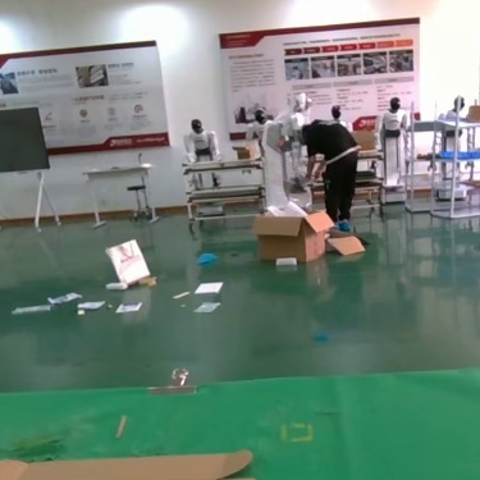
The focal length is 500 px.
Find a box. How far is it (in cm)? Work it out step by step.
Location: (284, 236)
Edge pixels: (257, 237), (325, 237)
Span in pixels = 325 - 257 = 68 px
True span ≈ 64.6 cm
Distance from the camera = focal length * true span / span in pixels = 500 * 64.6 / 68 = 475.0 cm
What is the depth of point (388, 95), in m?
6.092
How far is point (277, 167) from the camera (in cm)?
608.8
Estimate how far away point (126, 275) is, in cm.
414.1
